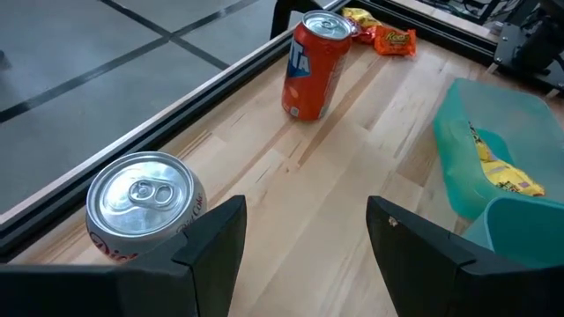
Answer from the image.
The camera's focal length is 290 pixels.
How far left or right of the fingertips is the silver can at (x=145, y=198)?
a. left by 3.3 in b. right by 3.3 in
a
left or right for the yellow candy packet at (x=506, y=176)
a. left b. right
b
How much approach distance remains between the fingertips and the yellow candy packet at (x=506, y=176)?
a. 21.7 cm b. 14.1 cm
a
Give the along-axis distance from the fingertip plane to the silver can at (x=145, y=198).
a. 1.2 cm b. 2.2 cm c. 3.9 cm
c
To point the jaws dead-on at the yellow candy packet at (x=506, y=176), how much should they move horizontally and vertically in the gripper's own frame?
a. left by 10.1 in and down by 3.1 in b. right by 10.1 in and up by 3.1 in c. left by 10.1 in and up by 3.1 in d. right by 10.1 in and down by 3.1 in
d
